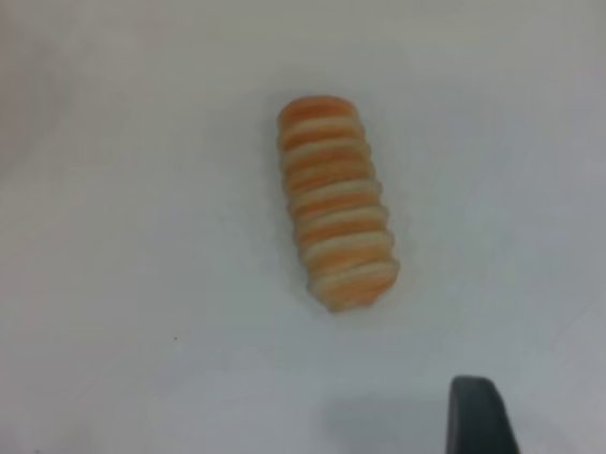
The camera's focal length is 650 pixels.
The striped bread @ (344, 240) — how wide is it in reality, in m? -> Just about 0.061 meters.
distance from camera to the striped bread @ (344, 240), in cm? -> I'd say 41.0 centimeters.
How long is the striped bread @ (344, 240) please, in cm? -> That's around 14.6 centimeters.
